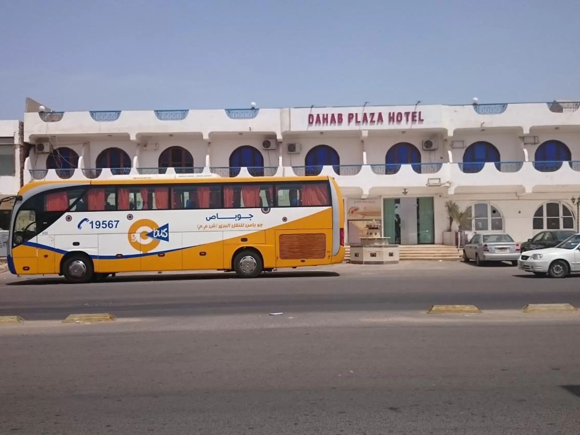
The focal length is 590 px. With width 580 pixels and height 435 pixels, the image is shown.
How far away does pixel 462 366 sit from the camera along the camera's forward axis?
24.3 feet

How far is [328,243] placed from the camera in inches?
829

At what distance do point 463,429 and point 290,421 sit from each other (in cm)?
154

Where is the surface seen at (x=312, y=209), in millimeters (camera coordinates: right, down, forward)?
(800, -271, 21152)

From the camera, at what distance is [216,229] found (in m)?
21.3

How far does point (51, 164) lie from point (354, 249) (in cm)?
1832

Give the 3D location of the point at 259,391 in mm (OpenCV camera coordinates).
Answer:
(-332, 1895, 6491)

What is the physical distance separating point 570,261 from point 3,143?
29.3 meters

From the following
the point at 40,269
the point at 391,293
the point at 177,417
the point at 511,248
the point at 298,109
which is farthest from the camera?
the point at 298,109

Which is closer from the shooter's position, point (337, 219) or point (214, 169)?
point (337, 219)

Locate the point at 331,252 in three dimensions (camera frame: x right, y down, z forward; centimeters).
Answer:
(147, 123, 2107)

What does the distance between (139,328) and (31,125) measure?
26159mm

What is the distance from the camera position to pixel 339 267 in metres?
26.8

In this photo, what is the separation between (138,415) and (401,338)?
4.70 m

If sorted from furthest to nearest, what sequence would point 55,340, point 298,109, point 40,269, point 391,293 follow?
point 298,109
point 40,269
point 391,293
point 55,340

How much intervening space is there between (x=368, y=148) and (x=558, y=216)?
11.7 meters

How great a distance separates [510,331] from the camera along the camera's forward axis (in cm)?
961

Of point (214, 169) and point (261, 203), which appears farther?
point (214, 169)

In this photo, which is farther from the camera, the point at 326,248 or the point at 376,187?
the point at 376,187

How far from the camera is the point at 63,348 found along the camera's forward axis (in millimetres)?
9030

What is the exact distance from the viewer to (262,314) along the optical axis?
40.4ft

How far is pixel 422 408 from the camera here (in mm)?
5812

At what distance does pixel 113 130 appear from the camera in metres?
33.3
